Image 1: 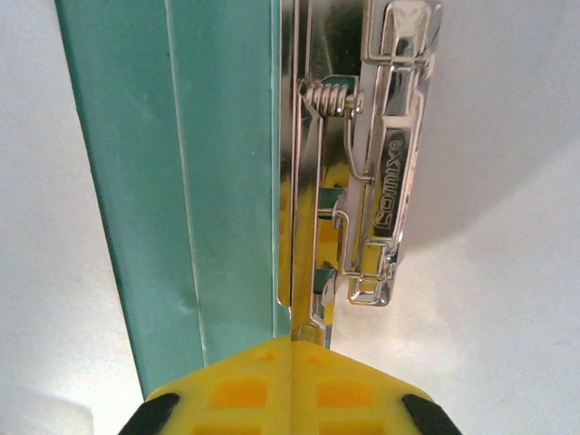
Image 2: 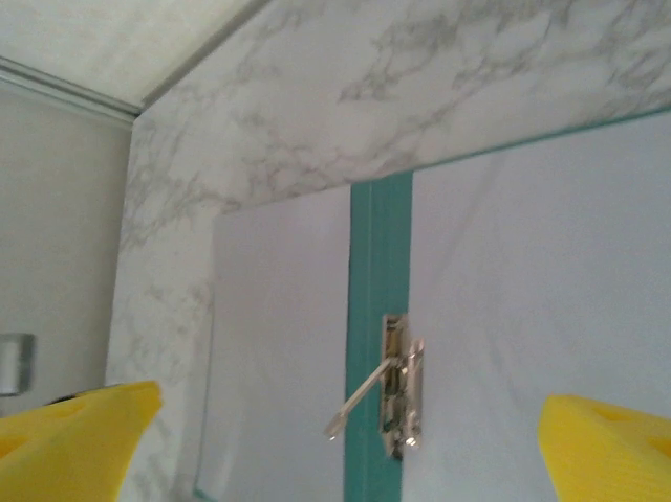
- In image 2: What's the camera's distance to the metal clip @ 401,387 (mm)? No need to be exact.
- 281 millimetres.
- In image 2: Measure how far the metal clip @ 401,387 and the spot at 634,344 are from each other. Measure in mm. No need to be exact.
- 138 millimetres.
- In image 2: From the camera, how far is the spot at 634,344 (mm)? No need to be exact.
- 195 millimetres.
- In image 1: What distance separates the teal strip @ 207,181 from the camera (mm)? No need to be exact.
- 81 millimetres.
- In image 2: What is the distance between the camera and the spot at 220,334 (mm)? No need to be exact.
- 456 millimetres.
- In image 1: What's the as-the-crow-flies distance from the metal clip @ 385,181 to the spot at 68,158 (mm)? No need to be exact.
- 69 millimetres.
